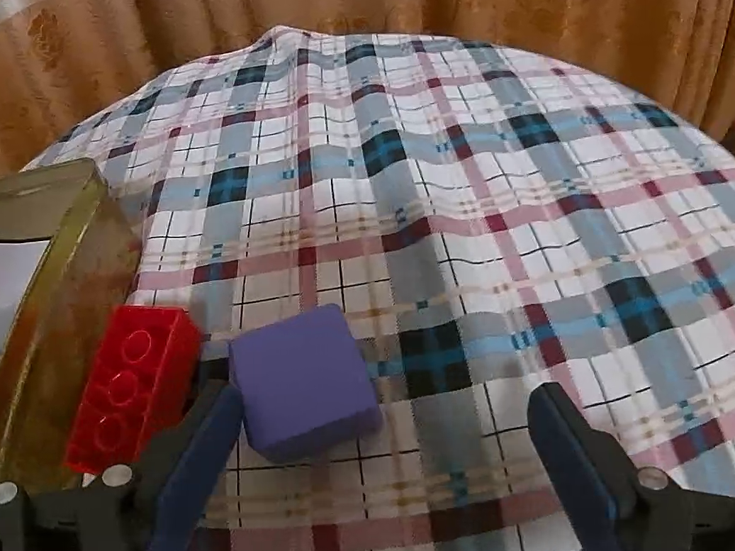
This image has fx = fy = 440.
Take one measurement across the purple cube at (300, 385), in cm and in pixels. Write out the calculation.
Physical span ≈ 4.1 cm
Opposite edges: (279, 322), (323, 450)
Span in pixels = √((323 − 279)² + (450 − 322)²) = 135 px
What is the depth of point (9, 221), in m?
0.18
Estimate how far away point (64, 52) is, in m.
0.39
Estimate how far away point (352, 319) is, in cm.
15.4
